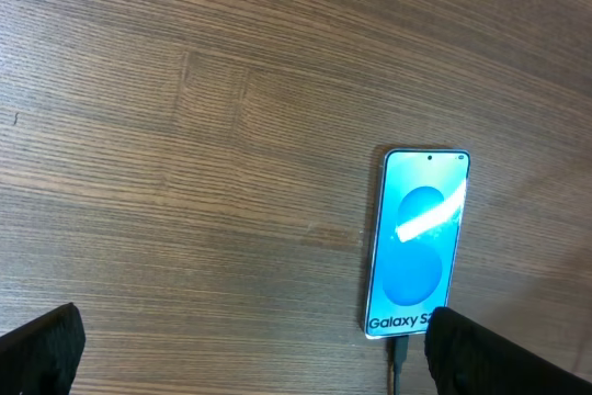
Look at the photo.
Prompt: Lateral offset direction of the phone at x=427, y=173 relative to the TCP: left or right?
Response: Right

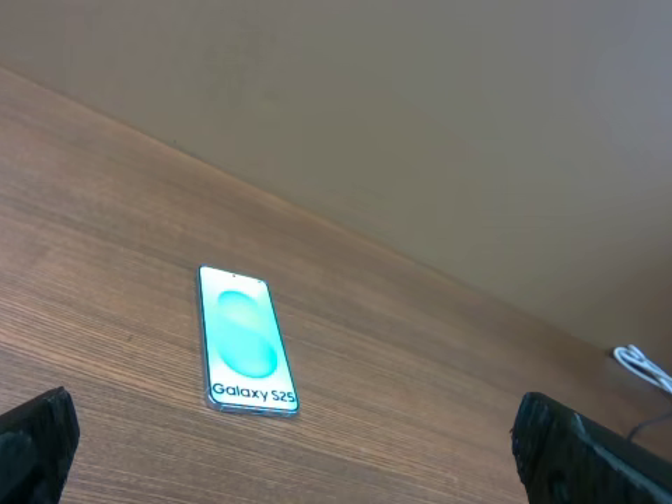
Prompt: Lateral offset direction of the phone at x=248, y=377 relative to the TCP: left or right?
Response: Left

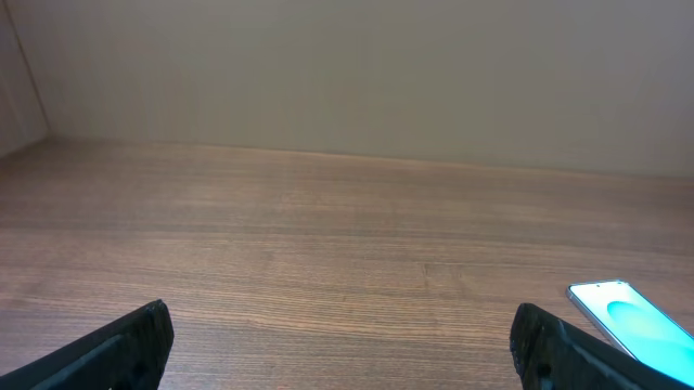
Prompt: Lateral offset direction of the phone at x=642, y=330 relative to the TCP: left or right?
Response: Right

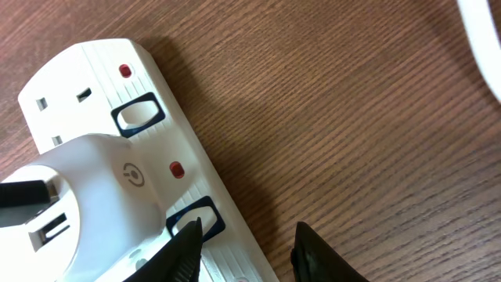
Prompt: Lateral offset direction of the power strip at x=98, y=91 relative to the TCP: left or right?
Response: Left

